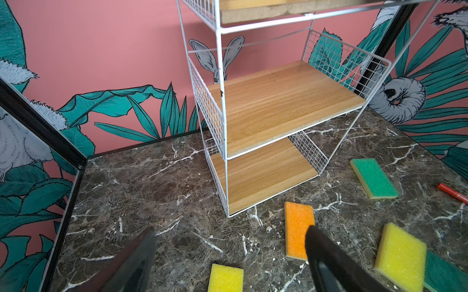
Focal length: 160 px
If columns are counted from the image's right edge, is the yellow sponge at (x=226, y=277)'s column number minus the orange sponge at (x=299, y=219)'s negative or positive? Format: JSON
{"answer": "positive"}
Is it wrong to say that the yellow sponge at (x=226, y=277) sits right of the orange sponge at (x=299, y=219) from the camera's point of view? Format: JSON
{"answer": "yes"}
